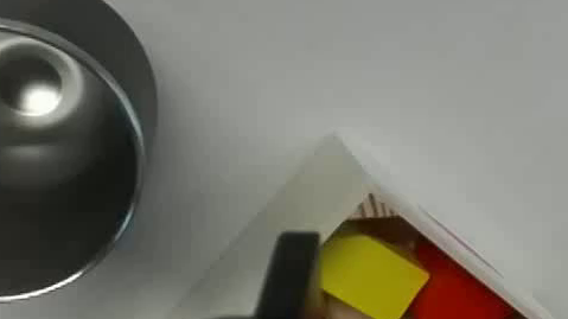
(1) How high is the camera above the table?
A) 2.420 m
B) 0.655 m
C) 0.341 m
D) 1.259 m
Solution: C
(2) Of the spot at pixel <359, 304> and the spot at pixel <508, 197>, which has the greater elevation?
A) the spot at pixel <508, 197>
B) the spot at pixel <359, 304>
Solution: B
